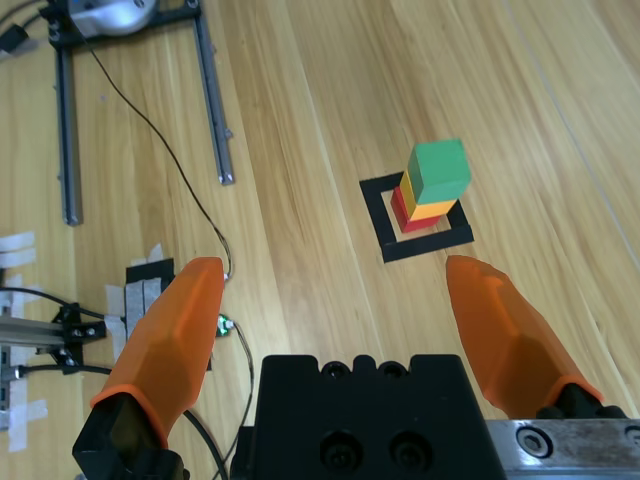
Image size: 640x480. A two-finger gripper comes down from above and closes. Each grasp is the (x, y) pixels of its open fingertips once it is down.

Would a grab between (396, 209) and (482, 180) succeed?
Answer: Yes

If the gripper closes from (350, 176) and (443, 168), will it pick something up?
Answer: No

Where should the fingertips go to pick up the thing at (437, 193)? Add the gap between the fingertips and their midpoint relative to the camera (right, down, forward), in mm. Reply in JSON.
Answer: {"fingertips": [[386, 179], [482, 176]], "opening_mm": 86, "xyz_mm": [104, -64, 357]}

